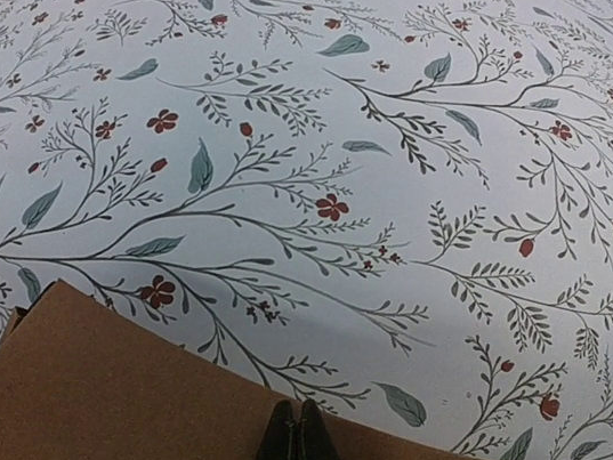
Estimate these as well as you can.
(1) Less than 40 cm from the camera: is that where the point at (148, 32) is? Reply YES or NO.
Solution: YES
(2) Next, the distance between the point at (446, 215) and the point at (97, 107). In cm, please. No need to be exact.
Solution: 21 cm
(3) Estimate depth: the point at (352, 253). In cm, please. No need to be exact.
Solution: 17 cm
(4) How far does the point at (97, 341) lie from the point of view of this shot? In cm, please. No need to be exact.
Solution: 11 cm
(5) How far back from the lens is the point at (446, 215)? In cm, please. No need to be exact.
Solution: 18 cm
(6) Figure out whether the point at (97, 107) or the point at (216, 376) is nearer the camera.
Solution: the point at (216, 376)
